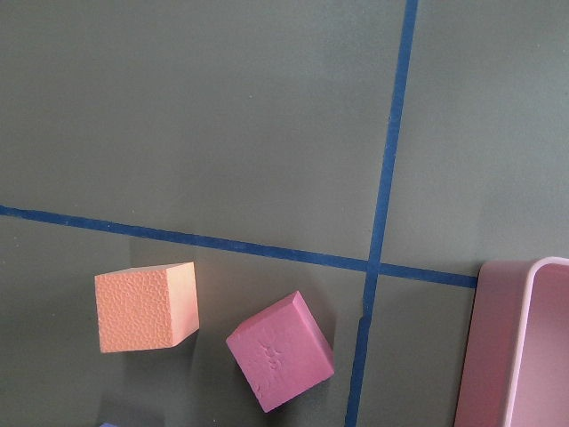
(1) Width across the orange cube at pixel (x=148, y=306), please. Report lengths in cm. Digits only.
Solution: 8.2
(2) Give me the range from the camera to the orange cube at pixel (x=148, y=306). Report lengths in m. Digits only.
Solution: 0.317
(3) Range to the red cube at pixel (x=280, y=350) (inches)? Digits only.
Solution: 12.1
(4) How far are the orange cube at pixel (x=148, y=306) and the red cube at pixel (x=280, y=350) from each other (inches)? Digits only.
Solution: 4.2
